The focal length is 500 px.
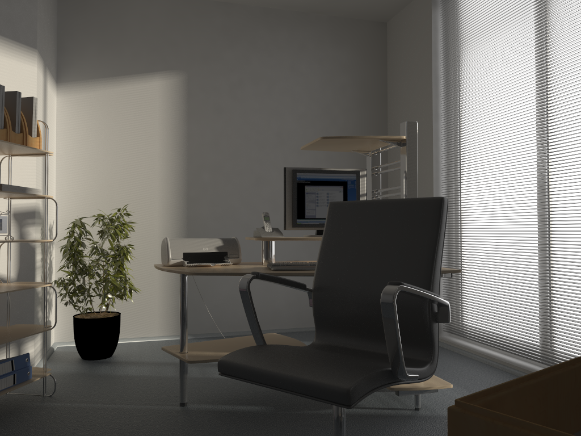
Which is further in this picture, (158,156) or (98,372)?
(158,156)

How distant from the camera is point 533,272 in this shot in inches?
126

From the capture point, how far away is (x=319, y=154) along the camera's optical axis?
476 centimetres

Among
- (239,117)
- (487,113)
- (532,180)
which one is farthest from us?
(239,117)

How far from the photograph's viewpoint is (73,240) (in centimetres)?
358

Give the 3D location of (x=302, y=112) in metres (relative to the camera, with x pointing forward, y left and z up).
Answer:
(4.72, -0.11, 0.99)

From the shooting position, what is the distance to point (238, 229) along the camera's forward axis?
178 inches

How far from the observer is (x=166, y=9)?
439cm

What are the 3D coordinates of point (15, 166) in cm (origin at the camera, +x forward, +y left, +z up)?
(315, 172, 33)

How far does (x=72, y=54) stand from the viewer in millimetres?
4165

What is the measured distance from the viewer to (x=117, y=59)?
426cm

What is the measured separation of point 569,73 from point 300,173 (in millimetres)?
1669

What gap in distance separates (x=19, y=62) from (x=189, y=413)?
7.88ft

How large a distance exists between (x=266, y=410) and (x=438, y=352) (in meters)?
1.25

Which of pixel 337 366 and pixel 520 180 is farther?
pixel 520 180

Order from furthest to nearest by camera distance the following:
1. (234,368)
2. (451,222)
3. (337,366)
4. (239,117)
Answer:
1. (239,117)
2. (451,222)
3. (234,368)
4. (337,366)

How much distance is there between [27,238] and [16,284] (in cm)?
53

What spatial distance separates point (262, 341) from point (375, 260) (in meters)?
0.49

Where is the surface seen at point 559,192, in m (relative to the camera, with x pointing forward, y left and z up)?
(3.16, -1.69, 0.16)

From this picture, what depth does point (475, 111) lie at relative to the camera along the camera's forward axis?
150 inches

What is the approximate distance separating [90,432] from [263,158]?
111 inches

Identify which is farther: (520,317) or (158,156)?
(158,156)

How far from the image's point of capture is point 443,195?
421 centimetres
